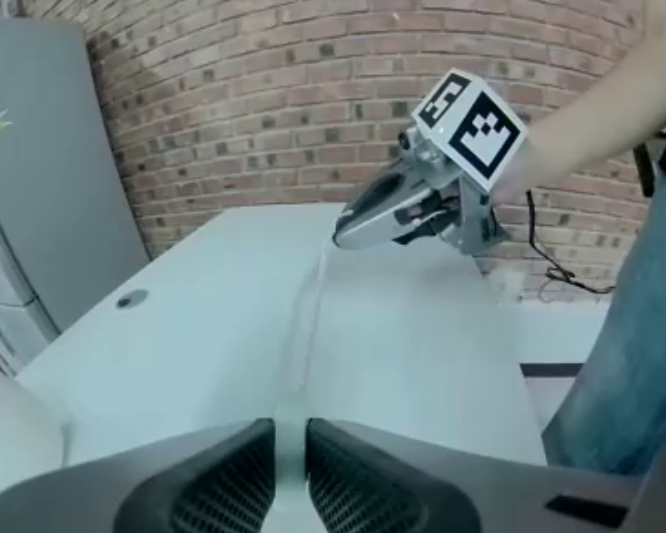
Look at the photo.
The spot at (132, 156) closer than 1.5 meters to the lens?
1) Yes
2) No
1) Yes
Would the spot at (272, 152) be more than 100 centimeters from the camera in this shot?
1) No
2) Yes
1) No
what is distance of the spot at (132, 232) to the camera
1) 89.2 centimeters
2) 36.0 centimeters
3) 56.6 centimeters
1) 89.2 centimeters
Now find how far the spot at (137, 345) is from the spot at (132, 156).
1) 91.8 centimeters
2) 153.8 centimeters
1) 91.8 centimeters
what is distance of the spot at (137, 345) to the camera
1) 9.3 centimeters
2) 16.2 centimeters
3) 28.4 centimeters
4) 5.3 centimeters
3) 28.4 centimeters
